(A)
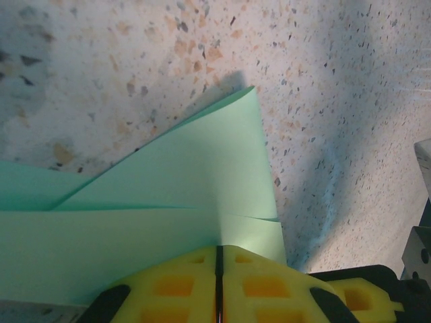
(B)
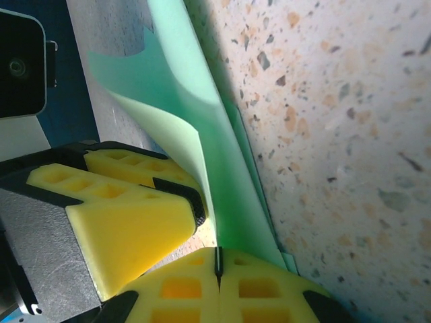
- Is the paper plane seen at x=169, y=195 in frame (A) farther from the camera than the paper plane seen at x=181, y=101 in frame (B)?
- no
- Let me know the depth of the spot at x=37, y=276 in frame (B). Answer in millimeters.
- roughly 93 millimetres
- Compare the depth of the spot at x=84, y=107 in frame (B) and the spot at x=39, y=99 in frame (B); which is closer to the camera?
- the spot at x=39, y=99 in frame (B)
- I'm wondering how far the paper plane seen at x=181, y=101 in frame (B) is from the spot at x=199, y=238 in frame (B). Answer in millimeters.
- roughly 73 millimetres
